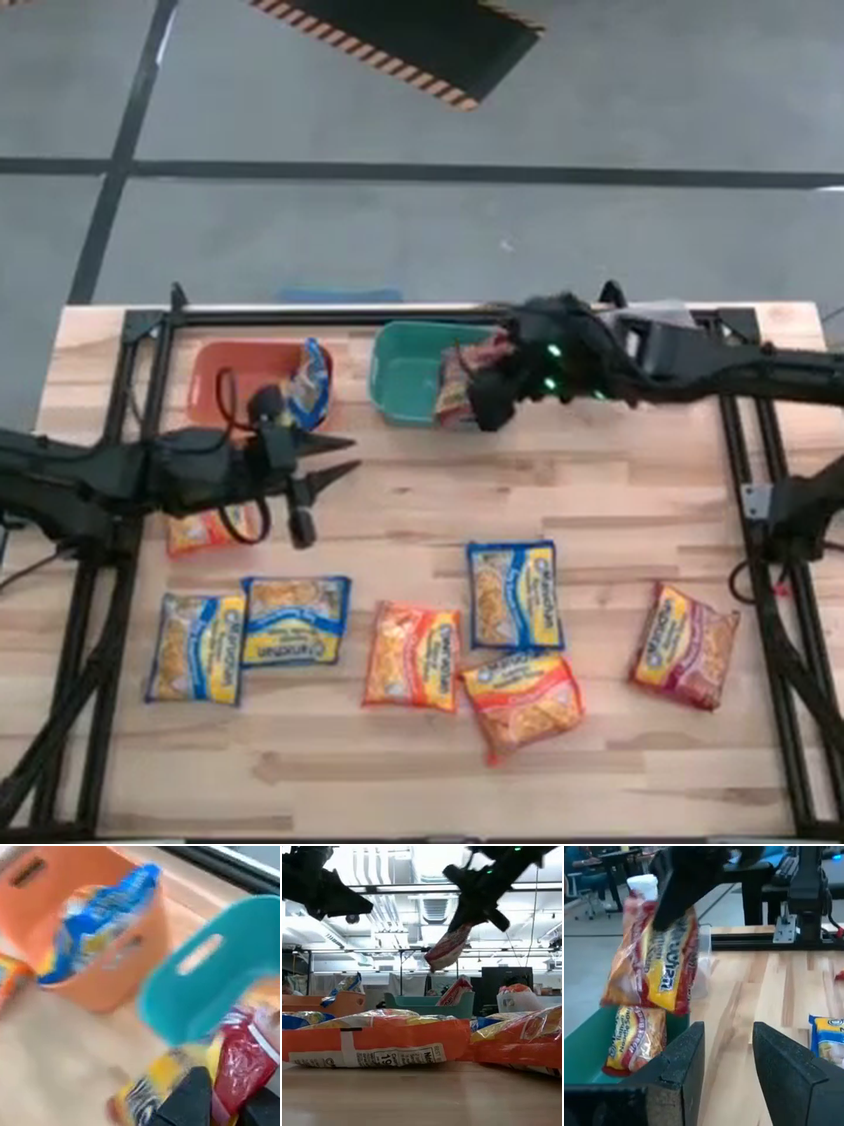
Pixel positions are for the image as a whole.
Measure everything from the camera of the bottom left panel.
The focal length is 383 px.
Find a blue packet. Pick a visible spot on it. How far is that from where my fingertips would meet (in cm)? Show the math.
Where the fingertips would meet: at (226, 1087), depth: about 10.9 cm
Blue packet: at (103, 914), depth: about 31.3 cm
Ahead = object depth - fingertip depth = 31.3 - 10.9 = 20.4 cm
Right of the fingertips: about -8.1 cm
Down from the fingertips: about -10.7 cm
Total distance = sqrt(ahead^2 + right^2 + down^2) = sqrt(20.4^2 + (-8.1)^2 + (-10.7)^2) = 24.4 cm
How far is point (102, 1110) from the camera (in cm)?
34.5
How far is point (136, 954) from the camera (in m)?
0.351
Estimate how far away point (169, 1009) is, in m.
0.317
